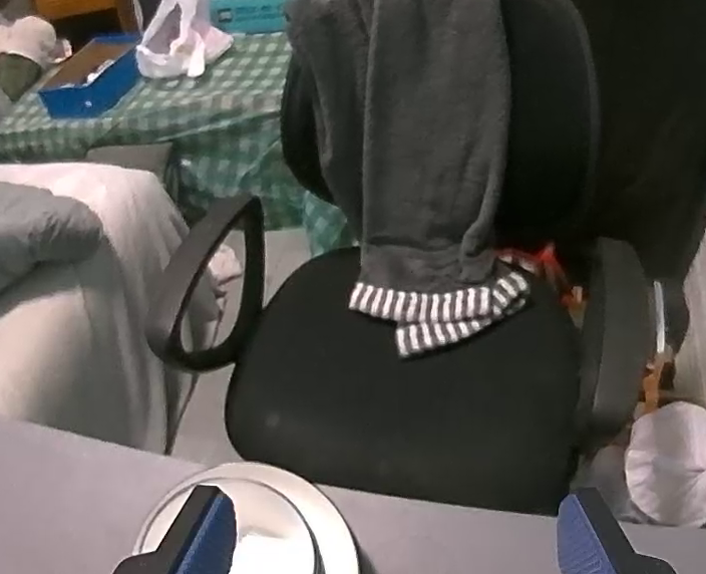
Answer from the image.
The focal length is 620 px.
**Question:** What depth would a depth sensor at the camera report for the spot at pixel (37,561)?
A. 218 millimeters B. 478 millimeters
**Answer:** B. 478 millimeters

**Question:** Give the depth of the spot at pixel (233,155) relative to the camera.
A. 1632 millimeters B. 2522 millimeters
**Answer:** A. 1632 millimeters

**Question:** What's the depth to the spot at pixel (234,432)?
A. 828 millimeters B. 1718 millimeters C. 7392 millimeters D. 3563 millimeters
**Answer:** A. 828 millimeters

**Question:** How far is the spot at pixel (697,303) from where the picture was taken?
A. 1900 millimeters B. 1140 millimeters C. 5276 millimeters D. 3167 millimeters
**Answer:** B. 1140 millimeters

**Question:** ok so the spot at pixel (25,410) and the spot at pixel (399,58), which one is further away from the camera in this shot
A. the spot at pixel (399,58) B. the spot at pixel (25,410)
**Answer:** B. the spot at pixel (25,410)

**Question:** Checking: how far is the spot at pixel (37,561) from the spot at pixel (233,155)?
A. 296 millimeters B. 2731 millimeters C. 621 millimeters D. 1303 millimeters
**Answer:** D. 1303 millimeters

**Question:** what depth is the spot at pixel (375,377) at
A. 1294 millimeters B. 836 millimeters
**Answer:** B. 836 millimeters

